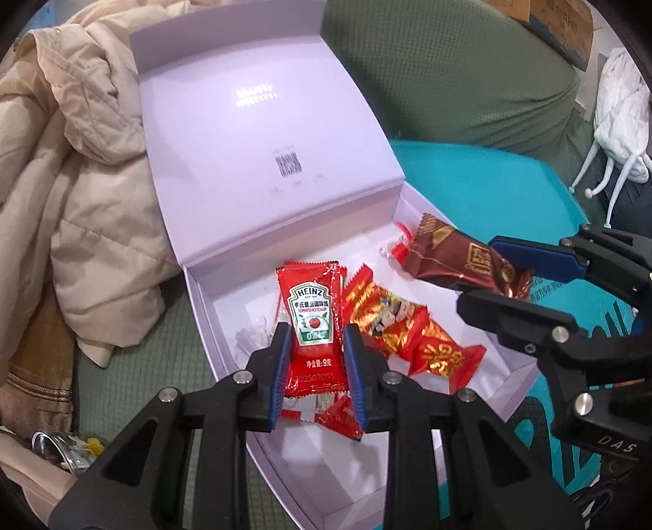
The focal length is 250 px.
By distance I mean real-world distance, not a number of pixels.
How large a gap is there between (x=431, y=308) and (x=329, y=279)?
139mm

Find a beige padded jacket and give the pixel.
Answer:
(82,184)

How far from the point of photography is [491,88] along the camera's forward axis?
300mm

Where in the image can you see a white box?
(212, 310)

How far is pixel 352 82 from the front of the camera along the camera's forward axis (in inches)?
8.61

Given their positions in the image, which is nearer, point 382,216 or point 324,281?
point 324,281

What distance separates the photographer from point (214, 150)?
179 mm

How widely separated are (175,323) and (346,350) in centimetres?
18.6

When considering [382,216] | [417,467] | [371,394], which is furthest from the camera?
[382,216]

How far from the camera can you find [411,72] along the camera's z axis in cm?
29.3

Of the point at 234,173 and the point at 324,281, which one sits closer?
the point at 324,281

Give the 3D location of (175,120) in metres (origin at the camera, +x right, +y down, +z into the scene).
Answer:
(-0.127, -0.128, 0.168)

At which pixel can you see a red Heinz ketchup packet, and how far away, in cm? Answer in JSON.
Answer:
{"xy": [312, 310], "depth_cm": 12.3}

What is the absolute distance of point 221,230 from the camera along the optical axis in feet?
0.59

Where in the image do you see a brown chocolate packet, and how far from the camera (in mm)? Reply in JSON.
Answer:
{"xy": [444, 257], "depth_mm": 130}

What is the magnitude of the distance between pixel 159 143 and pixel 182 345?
0.596 feet

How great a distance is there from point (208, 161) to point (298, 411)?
0.21 meters

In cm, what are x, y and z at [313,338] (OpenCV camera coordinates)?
(-0.3, 3.6, 11.9)

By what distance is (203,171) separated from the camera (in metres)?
0.18

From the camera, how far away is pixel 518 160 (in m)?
0.38

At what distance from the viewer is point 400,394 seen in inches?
2.65
